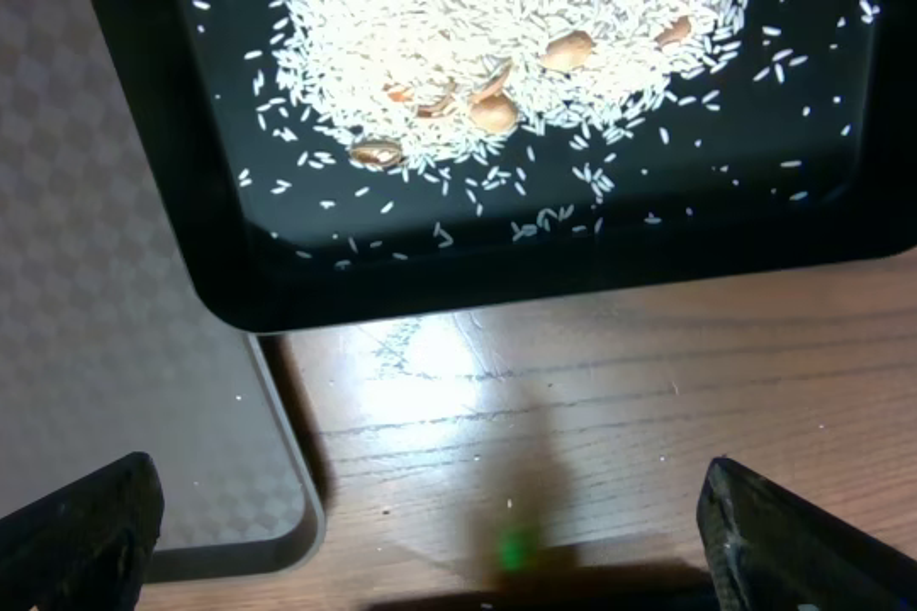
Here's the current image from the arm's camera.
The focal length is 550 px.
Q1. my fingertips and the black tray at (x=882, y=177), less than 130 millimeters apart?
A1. No

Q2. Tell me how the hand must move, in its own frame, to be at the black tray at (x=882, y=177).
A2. Right 170 millimeters, up 29 millimeters, forward 133 millimeters

